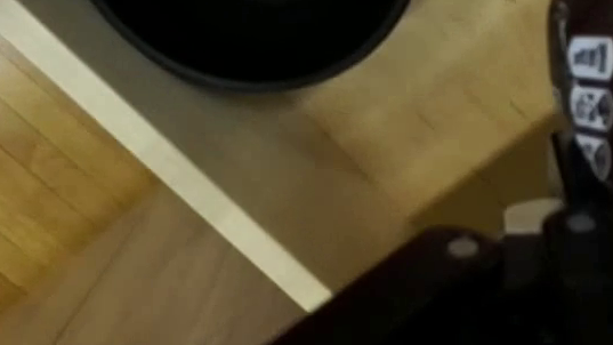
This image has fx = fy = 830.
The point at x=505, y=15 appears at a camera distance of 33.7 cm.
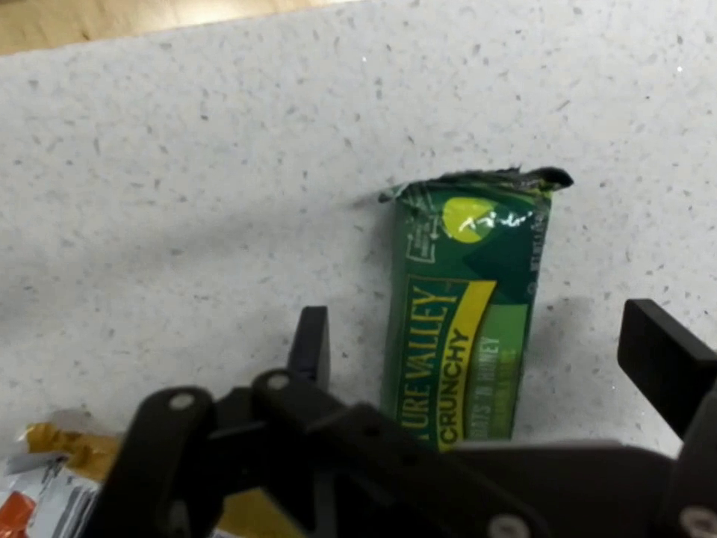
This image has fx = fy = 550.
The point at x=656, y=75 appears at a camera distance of 16.0 cm.
